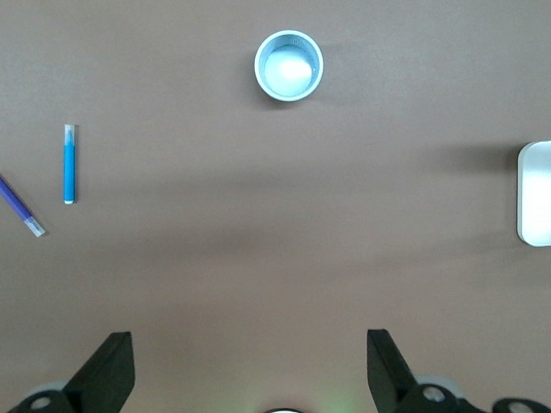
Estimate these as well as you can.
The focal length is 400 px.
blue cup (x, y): [289, 65]
